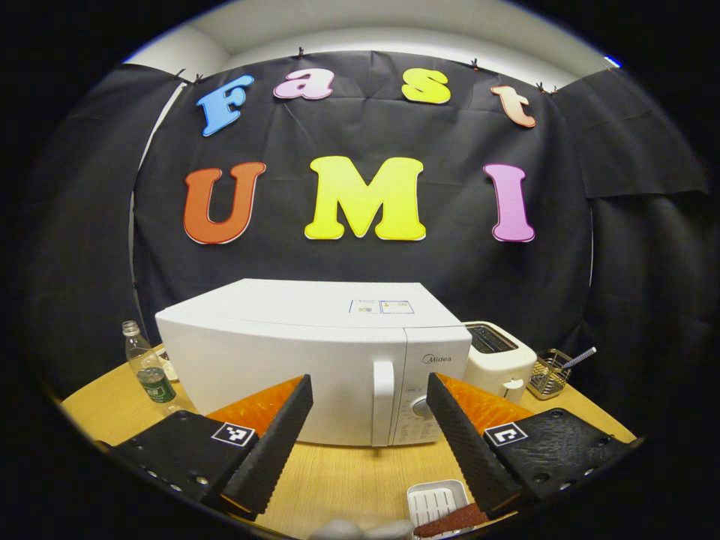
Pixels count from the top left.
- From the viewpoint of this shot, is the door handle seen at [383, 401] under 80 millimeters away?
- No.
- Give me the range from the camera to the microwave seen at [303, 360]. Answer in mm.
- About 220 millimeters.
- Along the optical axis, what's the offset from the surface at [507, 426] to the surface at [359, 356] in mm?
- About 155 millimeters.
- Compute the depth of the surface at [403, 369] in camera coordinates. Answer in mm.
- About 219 millimeters.
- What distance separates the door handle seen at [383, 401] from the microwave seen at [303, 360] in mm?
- About 93 millimeters.
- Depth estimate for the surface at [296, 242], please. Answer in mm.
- About 657 millimeters.
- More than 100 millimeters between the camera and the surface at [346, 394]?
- Yes.
